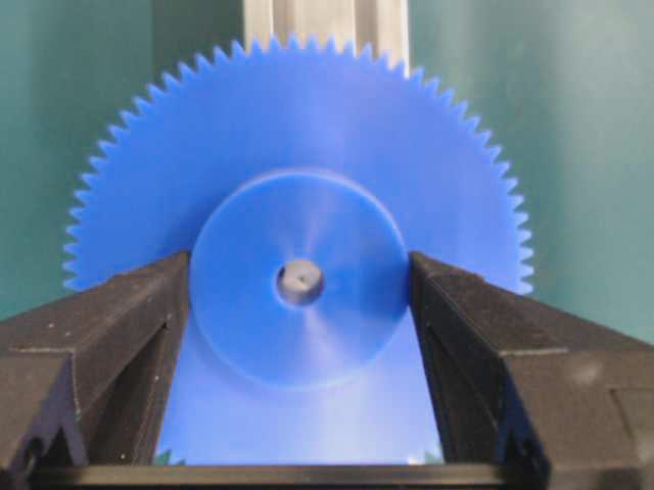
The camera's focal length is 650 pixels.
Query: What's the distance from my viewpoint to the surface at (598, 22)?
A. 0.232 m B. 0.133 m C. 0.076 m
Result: A
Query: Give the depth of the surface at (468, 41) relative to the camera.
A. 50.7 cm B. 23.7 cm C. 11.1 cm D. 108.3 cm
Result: B
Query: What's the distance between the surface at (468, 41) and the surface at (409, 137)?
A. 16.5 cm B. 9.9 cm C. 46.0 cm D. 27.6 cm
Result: B
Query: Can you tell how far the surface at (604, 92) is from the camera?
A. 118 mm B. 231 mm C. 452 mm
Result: B
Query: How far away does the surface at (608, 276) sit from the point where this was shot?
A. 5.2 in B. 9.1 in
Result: B
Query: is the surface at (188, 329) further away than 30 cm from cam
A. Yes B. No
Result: B
